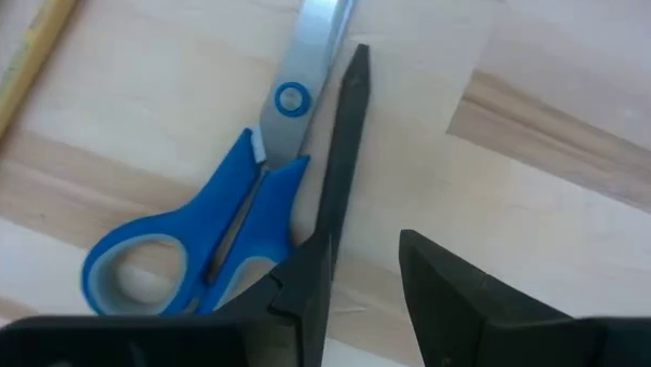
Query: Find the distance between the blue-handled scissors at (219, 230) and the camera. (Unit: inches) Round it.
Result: 5 inches
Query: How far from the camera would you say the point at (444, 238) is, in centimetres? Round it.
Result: 13 centimetres
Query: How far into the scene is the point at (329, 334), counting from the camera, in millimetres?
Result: 141 millimetres
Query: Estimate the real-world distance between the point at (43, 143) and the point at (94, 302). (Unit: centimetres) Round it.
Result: 6 centimetres
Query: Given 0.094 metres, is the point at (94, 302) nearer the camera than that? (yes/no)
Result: No
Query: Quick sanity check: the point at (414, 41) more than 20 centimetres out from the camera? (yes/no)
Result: No
